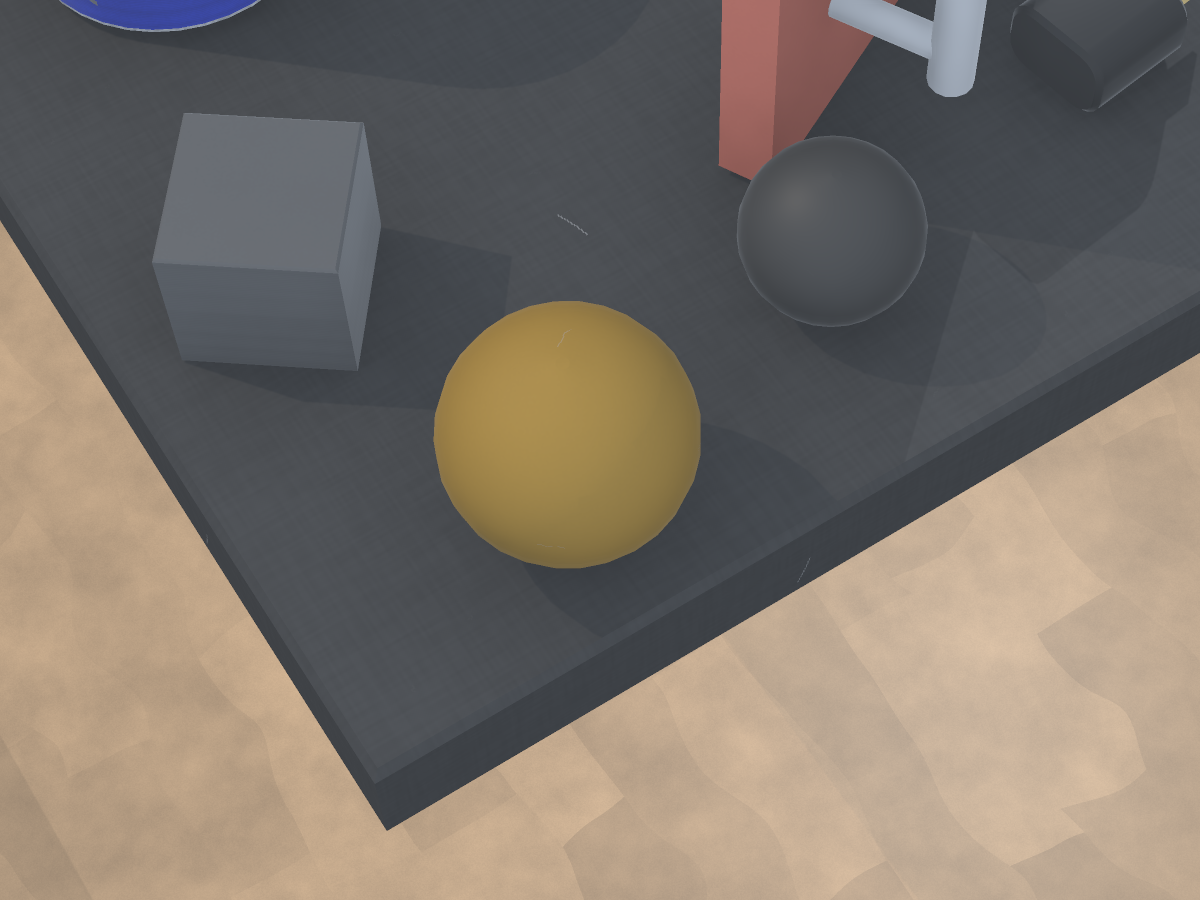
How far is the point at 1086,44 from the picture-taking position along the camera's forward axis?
611 millimetres

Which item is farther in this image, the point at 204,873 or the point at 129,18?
the point at 204,873

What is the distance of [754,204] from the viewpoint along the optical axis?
574 mm

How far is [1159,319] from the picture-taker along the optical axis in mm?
597

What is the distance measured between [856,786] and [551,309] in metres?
0.999

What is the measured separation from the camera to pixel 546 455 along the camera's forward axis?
0.523 m

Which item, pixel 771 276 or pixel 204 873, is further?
pixel 204 873

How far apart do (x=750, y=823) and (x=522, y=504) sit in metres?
0.990

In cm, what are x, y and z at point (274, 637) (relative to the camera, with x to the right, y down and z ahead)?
(-7.2, 4.1, 57.4)

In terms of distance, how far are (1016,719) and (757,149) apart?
966 mm

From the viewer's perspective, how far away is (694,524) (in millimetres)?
572

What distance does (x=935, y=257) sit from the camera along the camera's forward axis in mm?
606

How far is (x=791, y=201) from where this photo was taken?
56.6 cm

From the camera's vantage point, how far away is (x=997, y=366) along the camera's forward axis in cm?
59.0

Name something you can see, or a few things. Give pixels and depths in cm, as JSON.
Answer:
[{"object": "block", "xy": [269, 241], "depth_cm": 56.3}]

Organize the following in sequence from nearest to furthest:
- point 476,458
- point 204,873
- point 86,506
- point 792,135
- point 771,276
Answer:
point 476,458 → point 771,276 → point 792,135 → point 204,873 → point 86,506

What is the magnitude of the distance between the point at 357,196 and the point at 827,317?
0.354 feet

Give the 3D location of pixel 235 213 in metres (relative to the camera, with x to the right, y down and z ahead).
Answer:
(-0.080, -0.052, 0.567)
